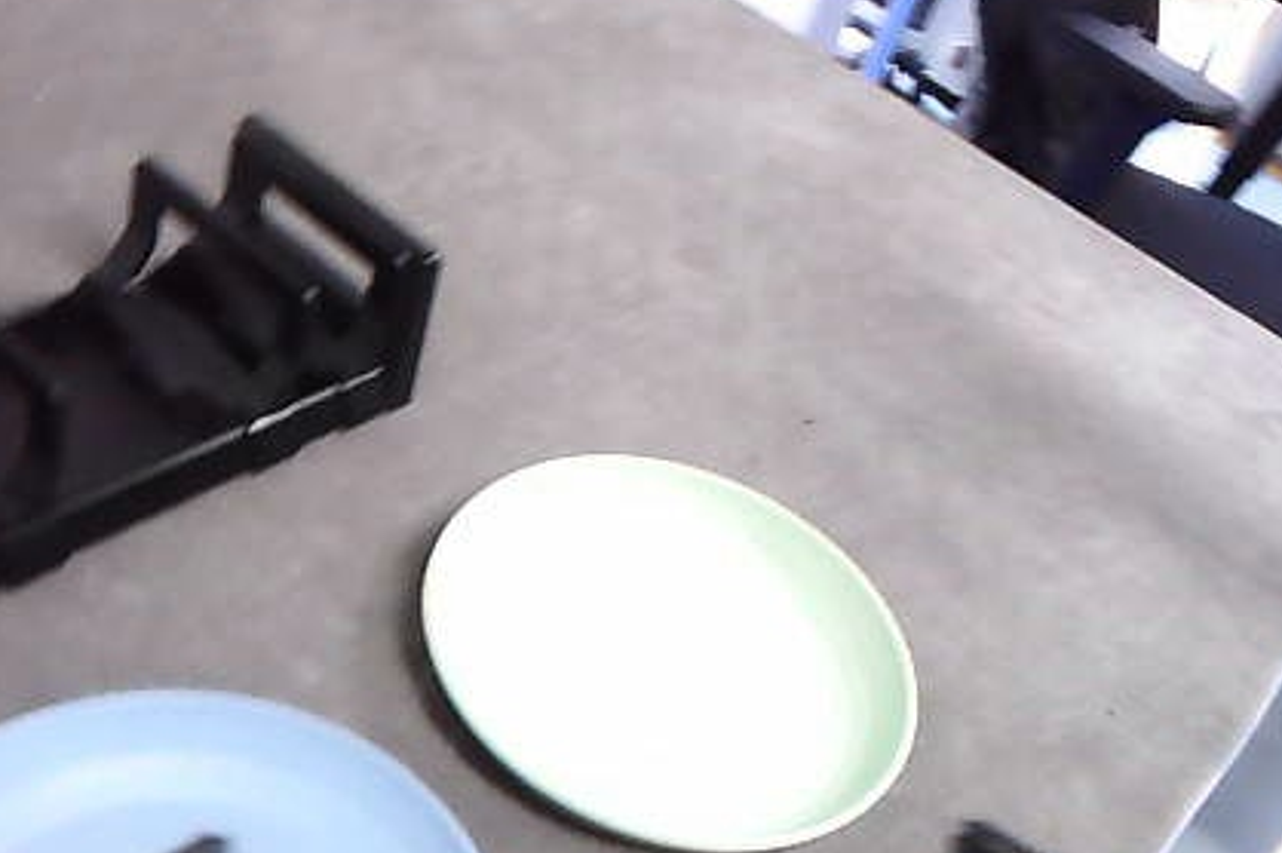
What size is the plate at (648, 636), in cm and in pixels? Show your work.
Physical size ≈ 20.1 cm
Edge pixels: (441, 540), (899, 769)
Size in pixels = √((899 − 441)² + (769 − 540)²) = 512 px
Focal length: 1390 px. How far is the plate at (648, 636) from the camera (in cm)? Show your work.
Depth = focal length × physical size ÷ size in pixels = 1390 × 20.1 ÷ 512 = 54.6 cm
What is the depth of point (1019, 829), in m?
0.55
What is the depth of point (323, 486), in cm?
58.4
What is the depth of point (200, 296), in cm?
61.0
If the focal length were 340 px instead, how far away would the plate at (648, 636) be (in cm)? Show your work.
Depth = focal length × physical size ÷ size in pixels = 340 × 20.1 ÷ 512 = 13.3 cm
